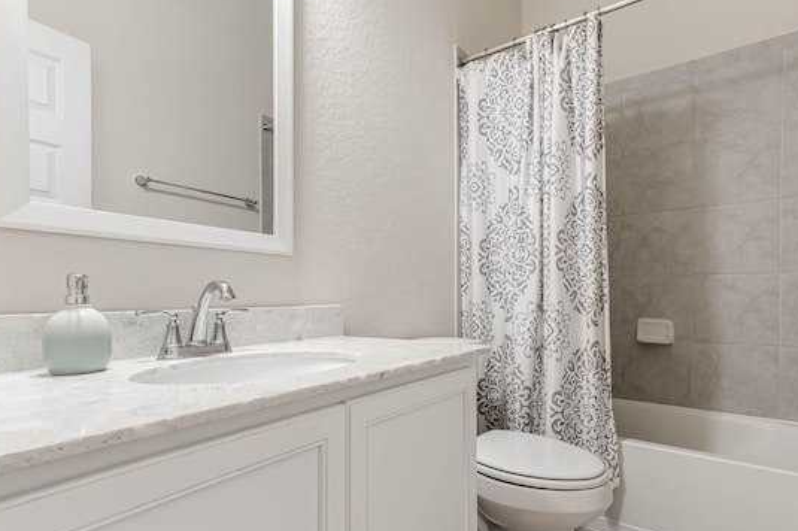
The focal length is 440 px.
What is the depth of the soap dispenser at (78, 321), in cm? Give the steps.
Opposite edges: (77, 273), (77, 374)
Physical size ≈ 16.0 cm
Size in pixels = 374 - 273 = 101 px
Depth = focal length * physical size / size in pixels = 440 * 16.0 / 101 = 69.7 cm
